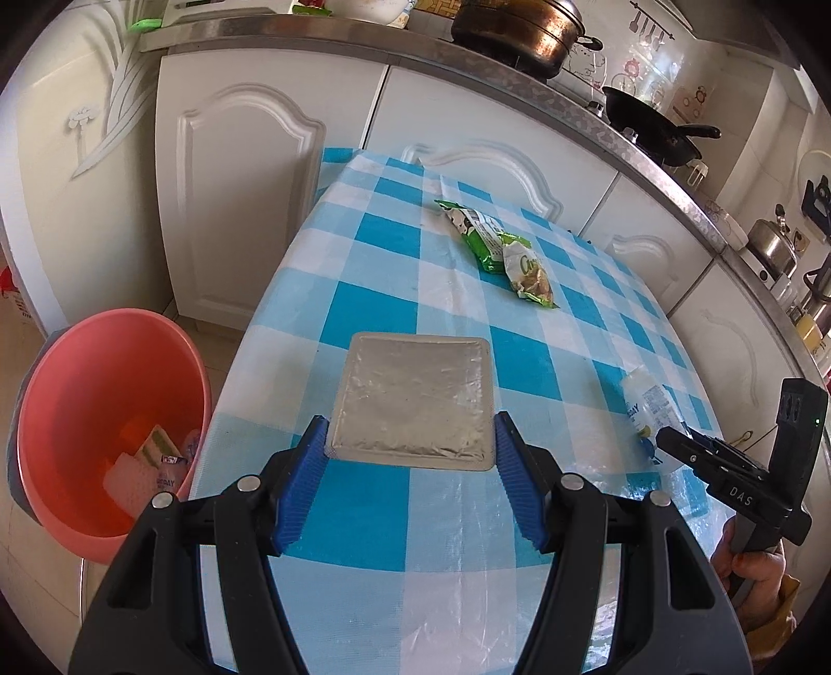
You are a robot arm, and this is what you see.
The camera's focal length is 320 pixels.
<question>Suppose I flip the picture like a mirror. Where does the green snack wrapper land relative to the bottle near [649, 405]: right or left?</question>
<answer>right</answer>
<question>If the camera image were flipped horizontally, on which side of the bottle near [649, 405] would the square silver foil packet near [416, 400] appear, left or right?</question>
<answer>right</answer>
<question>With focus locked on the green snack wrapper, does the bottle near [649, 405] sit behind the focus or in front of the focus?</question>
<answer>in front of the focus</answer>
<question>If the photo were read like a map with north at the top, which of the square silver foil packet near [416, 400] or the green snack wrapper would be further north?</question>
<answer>the green snack wrapper</answer>
